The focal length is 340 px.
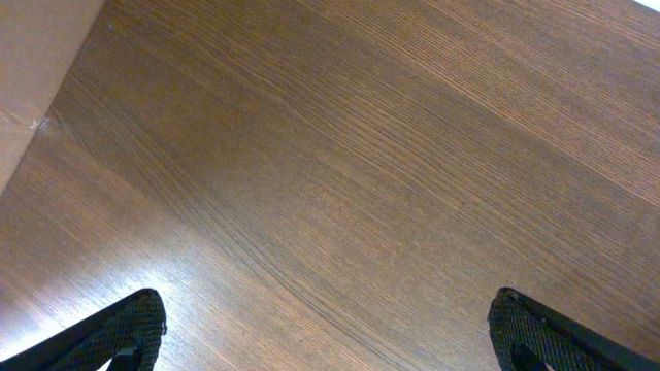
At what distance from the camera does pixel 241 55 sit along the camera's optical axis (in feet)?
1.235

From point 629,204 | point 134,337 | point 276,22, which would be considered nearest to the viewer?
point 134,337

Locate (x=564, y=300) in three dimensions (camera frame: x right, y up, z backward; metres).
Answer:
(0.219, -0.107, -0.312)

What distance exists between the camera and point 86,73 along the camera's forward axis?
41.5 cm

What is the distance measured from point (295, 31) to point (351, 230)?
224 millimetres

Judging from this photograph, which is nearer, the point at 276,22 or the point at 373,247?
the point at 373,247

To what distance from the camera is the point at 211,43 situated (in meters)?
0.383

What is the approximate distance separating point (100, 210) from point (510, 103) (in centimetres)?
47.9

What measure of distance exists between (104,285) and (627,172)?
574 mm

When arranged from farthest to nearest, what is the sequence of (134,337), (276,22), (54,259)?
(54,259) > (276,22) > (134,337)

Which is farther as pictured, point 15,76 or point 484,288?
point 15,76

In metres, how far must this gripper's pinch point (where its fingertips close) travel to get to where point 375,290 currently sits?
0.264

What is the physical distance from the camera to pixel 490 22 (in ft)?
1.074

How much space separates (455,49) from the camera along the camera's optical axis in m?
0.333

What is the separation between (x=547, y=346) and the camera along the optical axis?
72mm

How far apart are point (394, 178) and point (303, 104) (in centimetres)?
12.5

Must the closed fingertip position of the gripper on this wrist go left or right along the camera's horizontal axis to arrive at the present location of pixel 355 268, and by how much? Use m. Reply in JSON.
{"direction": "right", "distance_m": 0.025}

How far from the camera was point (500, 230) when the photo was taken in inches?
12.72

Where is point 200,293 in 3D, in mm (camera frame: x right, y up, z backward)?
(-150, -121, -381)

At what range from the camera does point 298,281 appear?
0.360m

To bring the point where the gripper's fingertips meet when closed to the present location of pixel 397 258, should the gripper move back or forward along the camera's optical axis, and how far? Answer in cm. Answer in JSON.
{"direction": "forward", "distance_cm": 24.6}

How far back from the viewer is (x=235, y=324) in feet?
1.222

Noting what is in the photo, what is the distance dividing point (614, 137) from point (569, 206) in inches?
2.93

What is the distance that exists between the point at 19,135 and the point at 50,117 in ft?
0.131

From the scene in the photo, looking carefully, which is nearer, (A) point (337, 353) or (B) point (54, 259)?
(A) point (337, 353)

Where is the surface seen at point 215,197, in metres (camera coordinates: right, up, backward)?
(-0.132, -0.012, -0.379)

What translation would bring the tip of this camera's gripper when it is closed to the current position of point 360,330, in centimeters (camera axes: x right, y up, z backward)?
(3.1, -11.5, -25.2)
